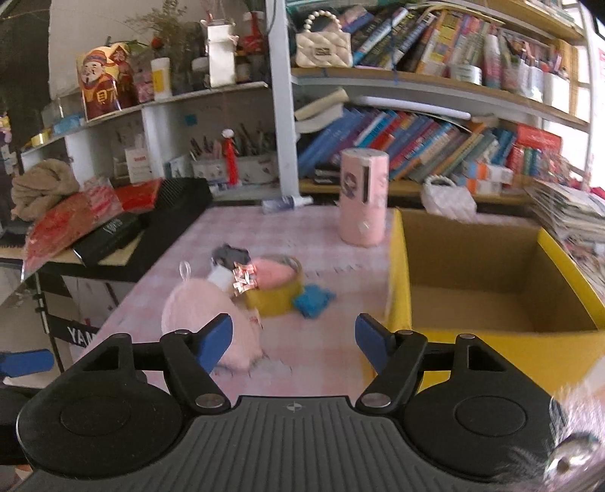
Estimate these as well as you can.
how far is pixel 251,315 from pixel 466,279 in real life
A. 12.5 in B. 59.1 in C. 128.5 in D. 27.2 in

A

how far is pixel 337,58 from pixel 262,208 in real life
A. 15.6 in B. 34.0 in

A

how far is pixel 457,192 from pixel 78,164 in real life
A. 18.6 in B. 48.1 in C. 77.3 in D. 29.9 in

B

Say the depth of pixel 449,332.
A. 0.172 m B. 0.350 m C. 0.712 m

A

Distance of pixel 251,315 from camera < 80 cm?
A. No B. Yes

B

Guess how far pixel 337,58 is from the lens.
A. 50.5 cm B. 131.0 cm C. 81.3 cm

A

